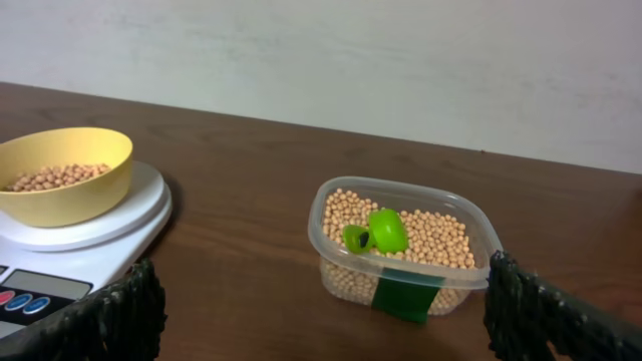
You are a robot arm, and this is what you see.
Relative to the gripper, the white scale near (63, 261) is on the left.
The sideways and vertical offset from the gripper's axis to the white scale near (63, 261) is 21.1 centimetres left and 10.2 centimetres down.
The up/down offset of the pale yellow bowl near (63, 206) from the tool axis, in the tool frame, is 5.6 centimetres down.
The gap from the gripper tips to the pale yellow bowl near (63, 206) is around 26.0 centimetres.
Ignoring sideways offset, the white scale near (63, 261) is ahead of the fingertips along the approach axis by 14.1 centimetres.
